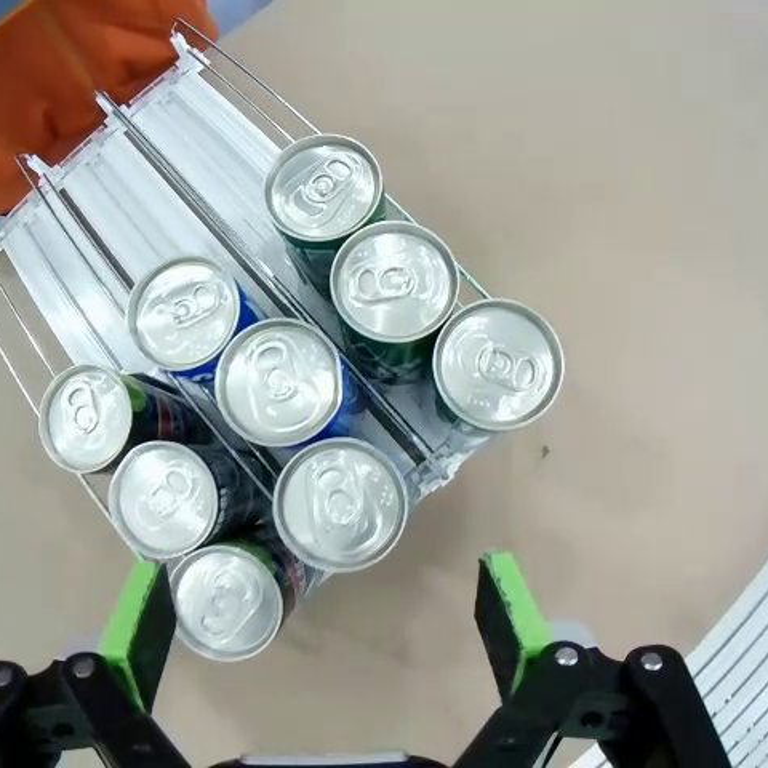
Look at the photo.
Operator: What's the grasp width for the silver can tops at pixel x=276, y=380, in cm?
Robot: 5.2
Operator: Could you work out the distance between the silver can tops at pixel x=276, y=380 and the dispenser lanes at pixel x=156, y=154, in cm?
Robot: 27.1
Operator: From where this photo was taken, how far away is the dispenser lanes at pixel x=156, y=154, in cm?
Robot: 40.2
